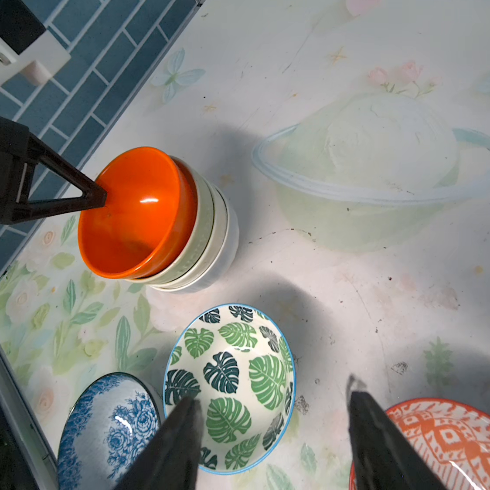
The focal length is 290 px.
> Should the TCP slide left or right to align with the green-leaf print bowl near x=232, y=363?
left
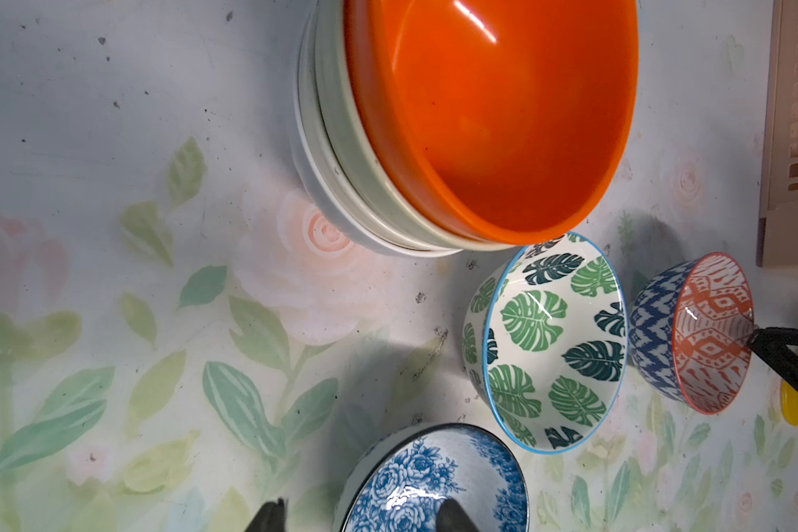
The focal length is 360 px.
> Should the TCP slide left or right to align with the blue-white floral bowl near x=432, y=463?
right
